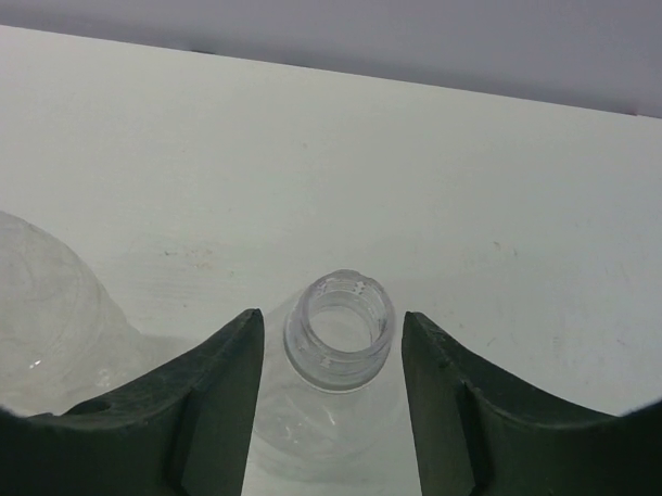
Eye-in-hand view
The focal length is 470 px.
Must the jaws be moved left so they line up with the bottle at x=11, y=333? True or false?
True.
